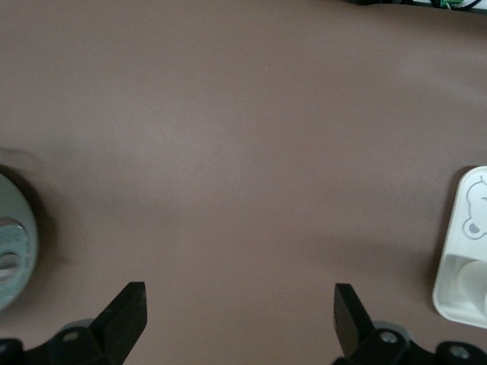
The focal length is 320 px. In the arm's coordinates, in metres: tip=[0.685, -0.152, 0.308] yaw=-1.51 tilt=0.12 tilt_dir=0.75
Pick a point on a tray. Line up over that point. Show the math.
Tray: at (480, 225)
Going straight down, the gripper lands at: (270, 222)
Error right in the image ≈ 0.296 m
Error up in the image ≈ -0.006 m
Image right, in the arm's axes = (cos(yaw), sin(yaw)) = (cos(-1.51), sin(-1.51)) = (0.061, -0.998)
Image up, in the arm's axes = (-sin(yaw), cos(yaw)) = (0.998, 0.061)
Move = error right × image right + error up × image up = 0.296 × (0.061, -0.998) + (-0.006) × (0.998, 0.061) = (0.012, -0.296) m
Goal = tip + move = (0.685, -0.152) + (0.012, -0.296) = (0.697, -0.448) m
Distance to move = √(0.012² + (-0.296)²) = 0.296 m
Lined up before the move (within 0.02 m)? 0.296 ≥ 0.02, so no
